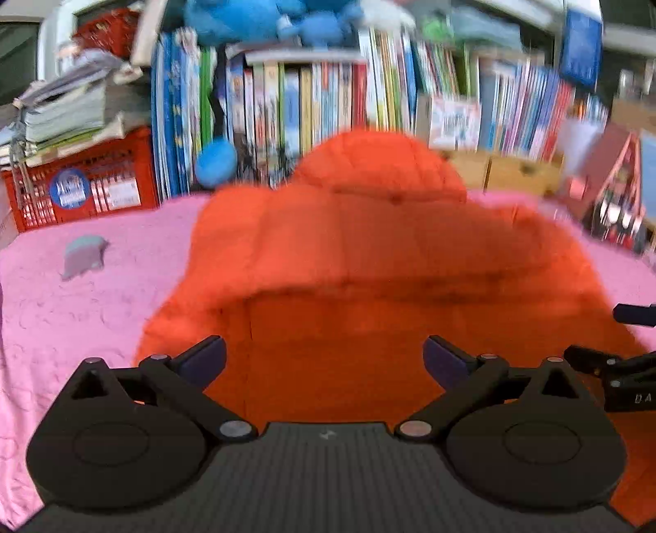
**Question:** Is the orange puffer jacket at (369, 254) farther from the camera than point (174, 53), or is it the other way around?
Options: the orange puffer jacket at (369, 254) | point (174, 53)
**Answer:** point (174, 53)

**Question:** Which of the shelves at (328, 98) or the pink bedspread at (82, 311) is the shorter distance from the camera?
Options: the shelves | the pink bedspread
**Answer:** the pink bedspread

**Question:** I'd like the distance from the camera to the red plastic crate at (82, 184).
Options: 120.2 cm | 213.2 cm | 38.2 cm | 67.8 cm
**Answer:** 38.2 cm

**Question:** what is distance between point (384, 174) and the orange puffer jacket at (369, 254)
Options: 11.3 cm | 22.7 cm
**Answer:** 22.7 cm

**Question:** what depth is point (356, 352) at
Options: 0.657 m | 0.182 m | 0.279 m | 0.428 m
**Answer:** 0.182 m

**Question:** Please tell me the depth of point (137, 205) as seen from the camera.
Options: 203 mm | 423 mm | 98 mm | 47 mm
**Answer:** 423 mm

